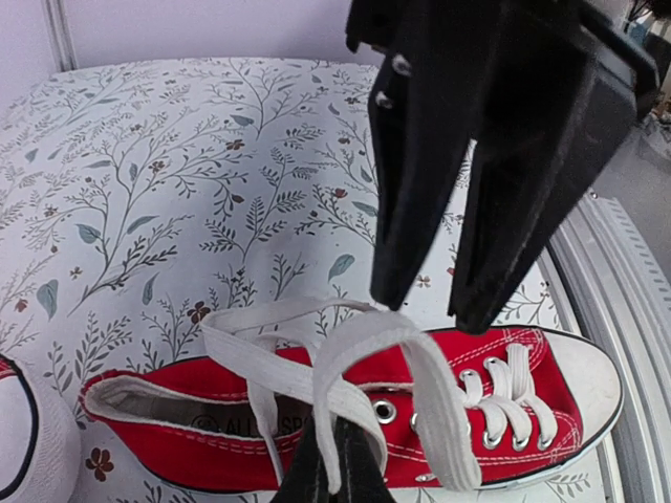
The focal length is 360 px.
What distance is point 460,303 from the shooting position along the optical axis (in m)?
0.098

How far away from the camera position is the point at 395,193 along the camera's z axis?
0.340 feet

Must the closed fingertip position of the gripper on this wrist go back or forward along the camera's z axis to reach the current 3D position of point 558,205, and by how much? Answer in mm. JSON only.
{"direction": "back", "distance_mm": 19}

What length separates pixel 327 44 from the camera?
518 millimetres

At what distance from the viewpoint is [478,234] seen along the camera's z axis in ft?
0.332

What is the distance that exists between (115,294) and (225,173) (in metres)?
0.137

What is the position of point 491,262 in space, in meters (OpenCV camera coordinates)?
(0.042, 0.004, 0.088)

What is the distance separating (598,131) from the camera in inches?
2.43

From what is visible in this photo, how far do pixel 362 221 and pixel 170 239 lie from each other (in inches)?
5.47

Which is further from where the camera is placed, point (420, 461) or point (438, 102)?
point (420, 461)

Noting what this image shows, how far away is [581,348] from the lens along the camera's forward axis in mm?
153

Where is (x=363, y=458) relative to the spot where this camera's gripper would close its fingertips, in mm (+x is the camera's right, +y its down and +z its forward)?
(6, -5, -25)

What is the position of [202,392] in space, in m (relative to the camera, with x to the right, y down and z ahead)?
(-0.046, 0.052, 0.114)

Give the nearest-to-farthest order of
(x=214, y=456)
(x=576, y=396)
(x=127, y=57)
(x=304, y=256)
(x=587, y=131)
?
(x=587, y=131) < (x=214, y=456) < (x=576, y=396) < (x=304, y=256) < (x=127, y=57)

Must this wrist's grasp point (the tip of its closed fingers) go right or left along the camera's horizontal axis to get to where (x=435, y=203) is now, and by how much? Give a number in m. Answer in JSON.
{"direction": "right", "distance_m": 0.022}

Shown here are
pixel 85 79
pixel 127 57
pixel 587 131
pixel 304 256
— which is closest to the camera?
pixel 587 131

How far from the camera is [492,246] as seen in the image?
9.2 cm

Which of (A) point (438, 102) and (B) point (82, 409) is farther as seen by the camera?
(B) point (82, 409)

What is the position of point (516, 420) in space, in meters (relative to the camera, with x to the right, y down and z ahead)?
(0.071, 0.067, 0.115)

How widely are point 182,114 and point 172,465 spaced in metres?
0.353

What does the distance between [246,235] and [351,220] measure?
0.251 feet

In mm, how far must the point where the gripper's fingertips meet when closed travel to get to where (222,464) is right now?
43

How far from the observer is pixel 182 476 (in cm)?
10.7

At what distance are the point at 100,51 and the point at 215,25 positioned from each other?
9.60 inches

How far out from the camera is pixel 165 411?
10.4cm

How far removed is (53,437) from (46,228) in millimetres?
194
